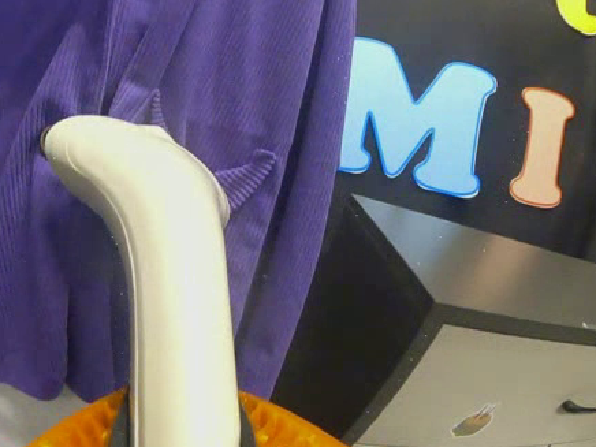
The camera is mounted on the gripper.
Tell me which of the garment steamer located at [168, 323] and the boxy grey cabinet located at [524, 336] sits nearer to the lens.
the garment steamer
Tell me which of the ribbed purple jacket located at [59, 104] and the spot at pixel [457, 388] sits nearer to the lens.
the ribbed purple jacket located at [59, 104]
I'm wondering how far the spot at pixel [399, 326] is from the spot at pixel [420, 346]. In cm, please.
about 2.9 cm
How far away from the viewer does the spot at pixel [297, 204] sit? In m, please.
about 0.304 m
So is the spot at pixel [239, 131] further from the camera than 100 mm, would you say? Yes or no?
yes
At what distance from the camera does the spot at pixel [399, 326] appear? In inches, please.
about 12.5 in
